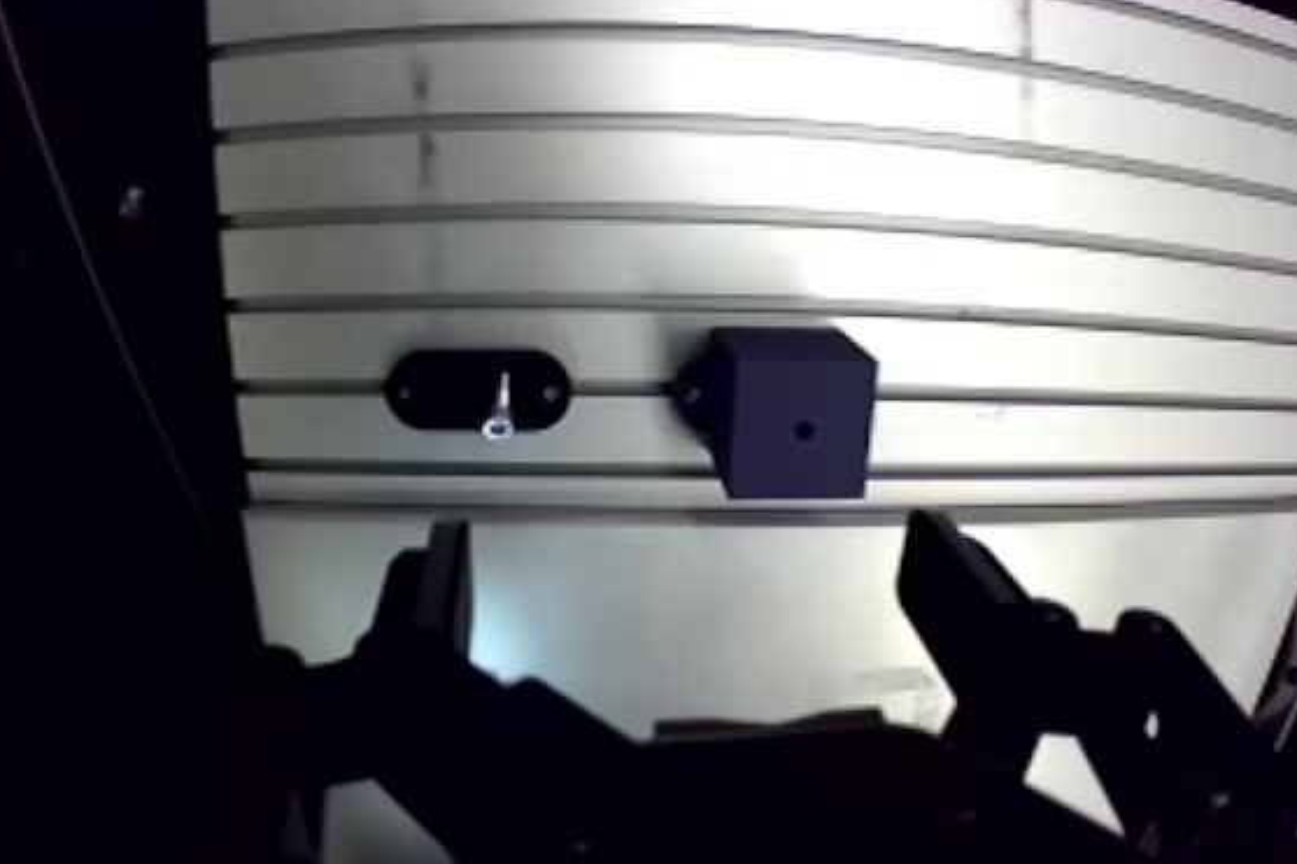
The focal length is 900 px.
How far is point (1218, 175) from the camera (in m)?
0.433
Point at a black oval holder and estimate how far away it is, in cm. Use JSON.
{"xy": [476, 390], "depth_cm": 49.5}
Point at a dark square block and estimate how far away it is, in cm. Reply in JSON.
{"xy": [790, 413], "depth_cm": 43.4}
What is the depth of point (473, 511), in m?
0.534
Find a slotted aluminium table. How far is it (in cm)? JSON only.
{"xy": [716, 201], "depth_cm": 46.8}
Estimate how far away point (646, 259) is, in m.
0.481
